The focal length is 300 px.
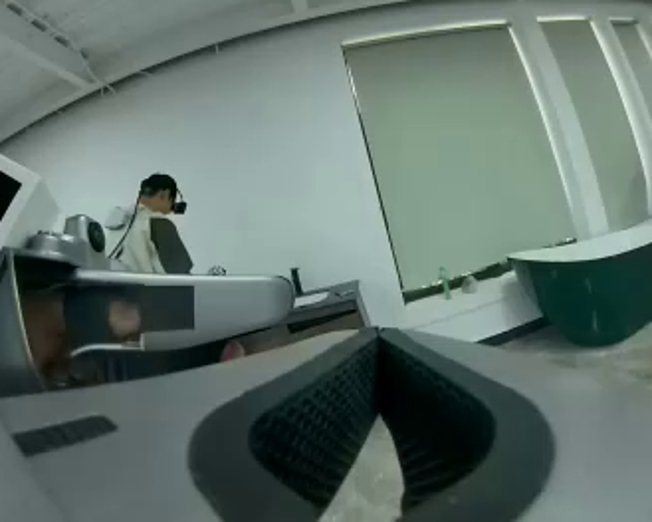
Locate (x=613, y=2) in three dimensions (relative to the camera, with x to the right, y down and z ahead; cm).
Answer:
(300.0, -258.9, 147.3)

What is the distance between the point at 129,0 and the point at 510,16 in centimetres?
309.9

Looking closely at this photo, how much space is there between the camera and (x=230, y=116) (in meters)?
2.09

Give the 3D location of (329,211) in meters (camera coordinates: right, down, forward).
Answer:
(0.024, -0.344, 2.089)

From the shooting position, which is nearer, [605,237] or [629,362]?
[629,362]

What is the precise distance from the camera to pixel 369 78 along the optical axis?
6.847 feet

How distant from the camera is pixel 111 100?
2.19 metres

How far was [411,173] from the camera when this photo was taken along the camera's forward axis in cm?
214.6

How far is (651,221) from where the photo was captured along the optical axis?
6.168 ft

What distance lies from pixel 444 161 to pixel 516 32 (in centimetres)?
146.1

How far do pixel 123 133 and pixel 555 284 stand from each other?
334.6 cm

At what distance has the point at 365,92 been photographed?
2.11m

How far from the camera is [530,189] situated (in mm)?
2040

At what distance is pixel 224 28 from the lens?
1.85 meters

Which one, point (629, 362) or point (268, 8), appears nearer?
point (629, 362)

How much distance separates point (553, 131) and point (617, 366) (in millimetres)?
1874

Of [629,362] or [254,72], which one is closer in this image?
[629,362]

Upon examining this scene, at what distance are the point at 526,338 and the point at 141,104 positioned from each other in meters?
3.59

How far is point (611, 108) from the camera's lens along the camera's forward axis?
1.79 m

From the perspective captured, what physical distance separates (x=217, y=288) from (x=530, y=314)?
2.45 meters

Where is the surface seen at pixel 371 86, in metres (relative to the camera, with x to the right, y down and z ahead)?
(0.334, -1.384, 2.094)
